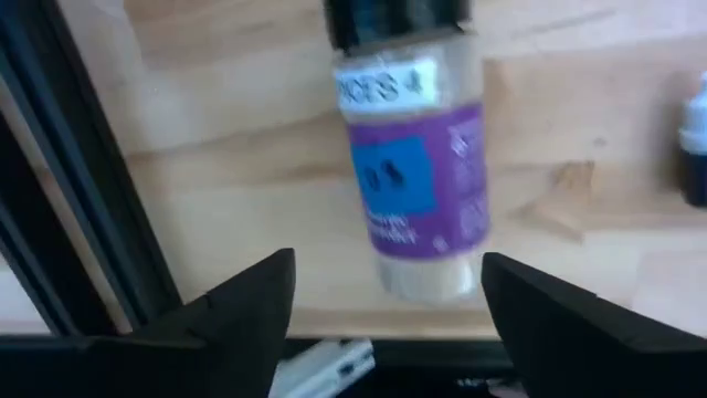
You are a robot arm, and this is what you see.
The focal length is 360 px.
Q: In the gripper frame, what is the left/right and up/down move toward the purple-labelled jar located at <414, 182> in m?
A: Right: 0.008 m, then up: 0.024 m.
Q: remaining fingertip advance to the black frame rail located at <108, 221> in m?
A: About 0.060 m.
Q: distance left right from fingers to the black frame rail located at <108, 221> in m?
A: Left: 0.130 m.
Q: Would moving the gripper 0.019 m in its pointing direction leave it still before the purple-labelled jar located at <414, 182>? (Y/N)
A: N.
